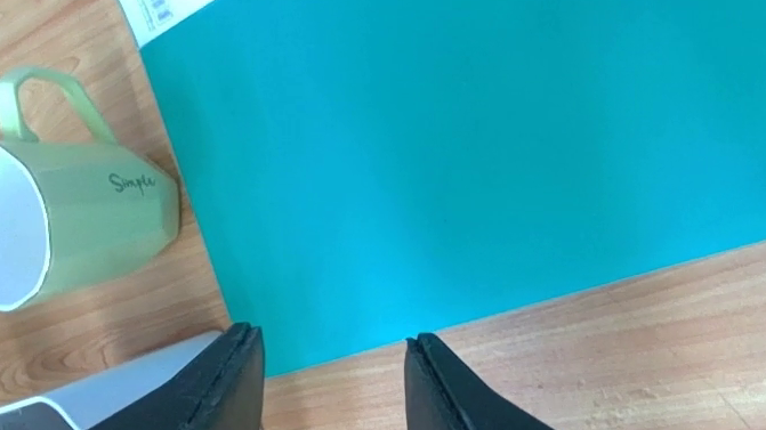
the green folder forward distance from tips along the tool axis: 175 millimetres
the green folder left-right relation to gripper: Right
